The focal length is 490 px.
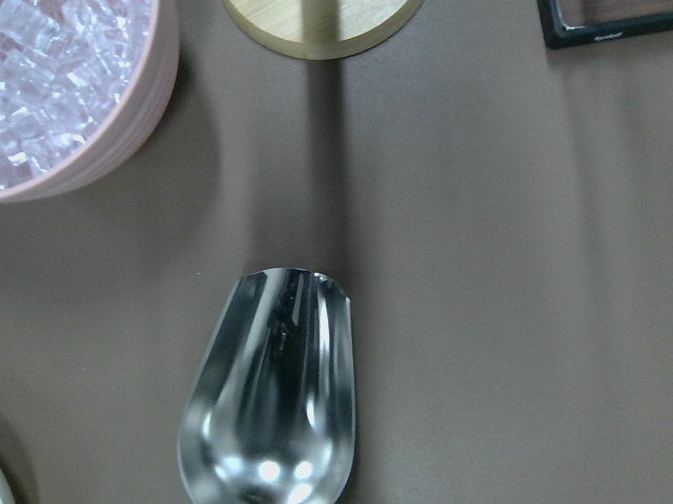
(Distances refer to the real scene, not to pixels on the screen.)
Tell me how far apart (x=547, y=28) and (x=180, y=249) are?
0.895ft

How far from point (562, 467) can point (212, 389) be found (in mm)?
213

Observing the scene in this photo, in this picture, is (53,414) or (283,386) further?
(53,414)

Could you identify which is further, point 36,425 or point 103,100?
point 36,425

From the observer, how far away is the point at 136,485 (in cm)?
31.7

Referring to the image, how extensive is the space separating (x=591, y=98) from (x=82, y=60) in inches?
12.12

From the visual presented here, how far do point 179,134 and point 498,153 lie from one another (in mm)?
209

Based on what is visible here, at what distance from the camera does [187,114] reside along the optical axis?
0.327 metres

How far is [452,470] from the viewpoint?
11.69 inches

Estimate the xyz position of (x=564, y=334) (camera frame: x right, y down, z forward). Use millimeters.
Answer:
(137, 51, 295)

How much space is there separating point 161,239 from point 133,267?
2.7 centimetres

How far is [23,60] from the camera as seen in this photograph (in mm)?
287

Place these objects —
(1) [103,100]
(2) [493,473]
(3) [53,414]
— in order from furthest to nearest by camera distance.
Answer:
(3) [53,414], (2) [493,473], (1) [103,100]

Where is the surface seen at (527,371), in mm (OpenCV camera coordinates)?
(115, 74, 296)

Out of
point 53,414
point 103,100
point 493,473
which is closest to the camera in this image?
point 103,100

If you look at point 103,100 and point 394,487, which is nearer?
point 103,100

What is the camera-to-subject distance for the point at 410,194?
0.309 m

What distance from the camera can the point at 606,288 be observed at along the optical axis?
29.4cm

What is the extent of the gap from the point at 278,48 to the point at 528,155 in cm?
17.6

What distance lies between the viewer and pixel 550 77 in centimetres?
30.5

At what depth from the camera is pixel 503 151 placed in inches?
12.00

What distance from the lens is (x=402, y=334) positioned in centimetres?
30.5

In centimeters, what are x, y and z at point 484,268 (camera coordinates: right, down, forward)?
(9.1, 1.1, 30.2)
